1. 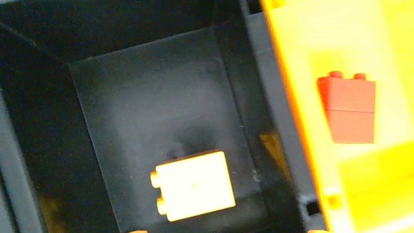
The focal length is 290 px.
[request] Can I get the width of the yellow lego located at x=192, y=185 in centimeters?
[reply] 3.9
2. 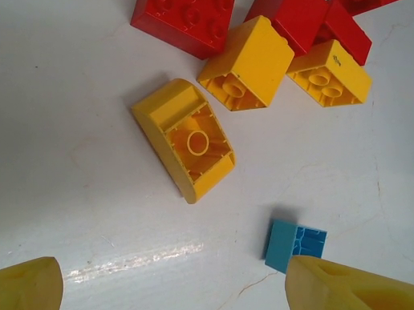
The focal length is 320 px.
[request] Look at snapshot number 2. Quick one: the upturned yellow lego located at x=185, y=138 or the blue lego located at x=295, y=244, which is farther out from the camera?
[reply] blue lego
